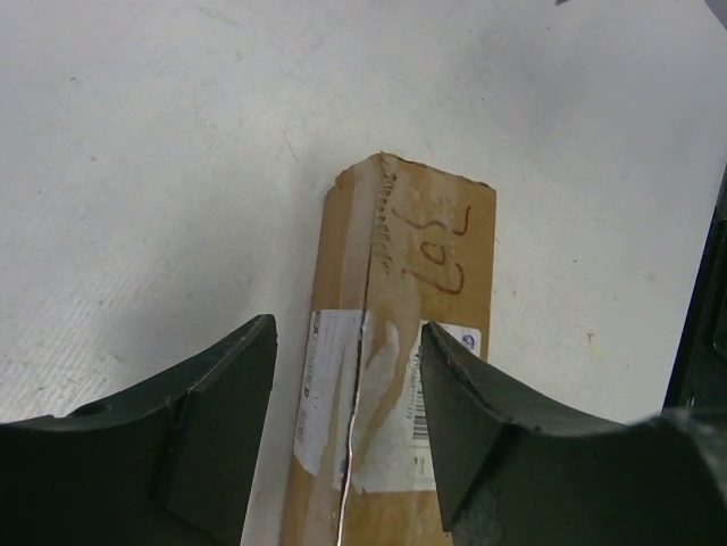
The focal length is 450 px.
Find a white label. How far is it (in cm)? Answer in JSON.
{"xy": [332, 352], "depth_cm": 21.0}
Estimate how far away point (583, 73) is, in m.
0.385
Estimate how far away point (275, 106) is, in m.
0.263
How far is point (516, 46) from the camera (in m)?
0.353
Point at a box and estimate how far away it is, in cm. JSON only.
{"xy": [407, 245], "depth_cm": 20.7}
